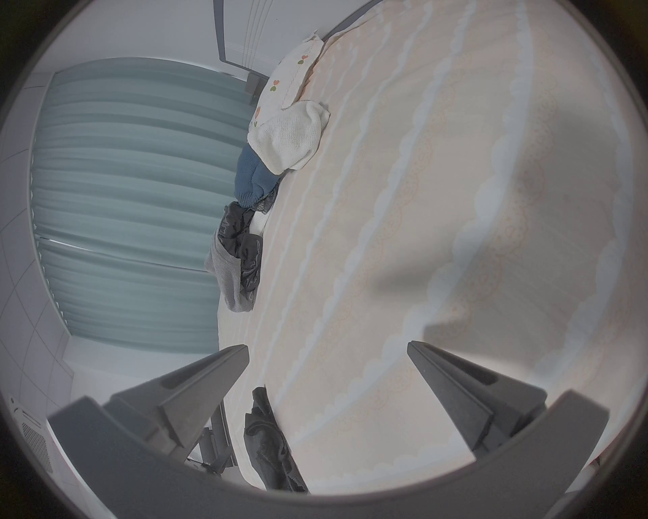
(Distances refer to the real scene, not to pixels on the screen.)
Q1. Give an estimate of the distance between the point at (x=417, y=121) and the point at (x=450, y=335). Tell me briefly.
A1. Straight-line distance, the point at (x=417, y=121) to the point at (x=450, y=335): 6.5in.

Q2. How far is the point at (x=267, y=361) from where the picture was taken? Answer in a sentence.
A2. By my estimate, the point at (x=267, y=361) is 11.9in from the camera.

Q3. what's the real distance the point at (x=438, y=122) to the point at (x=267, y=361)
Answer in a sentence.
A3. The Euclidean distance from the point at (x=438, y=122) to the point at (x=267, y=361) measures 16.4in.

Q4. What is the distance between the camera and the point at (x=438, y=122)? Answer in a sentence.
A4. From the lens, the point at (x=438, y=122) is about 3.9in away.

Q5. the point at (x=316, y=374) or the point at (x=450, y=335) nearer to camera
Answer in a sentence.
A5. Weighing the point at (x=316, y=374) against the point at (x=450, y=335) for camera distance, the nearer is the point at (x=450, y=335).

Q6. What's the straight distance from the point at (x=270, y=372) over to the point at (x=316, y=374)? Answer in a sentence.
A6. Taking depth into account, the point at (x=270, y=372) and the point at (x=316, y=374) are 6.4in apart.

